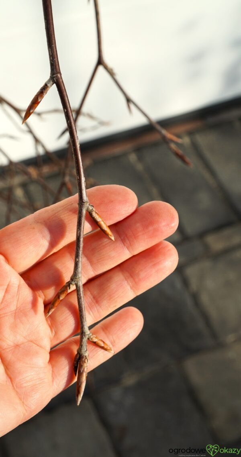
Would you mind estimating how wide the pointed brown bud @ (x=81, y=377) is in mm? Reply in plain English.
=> Close to 4 millimeters.
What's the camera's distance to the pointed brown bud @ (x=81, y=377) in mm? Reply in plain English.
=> About 297 millimeters.
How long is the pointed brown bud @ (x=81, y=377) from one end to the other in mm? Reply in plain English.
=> 23 millimeters.
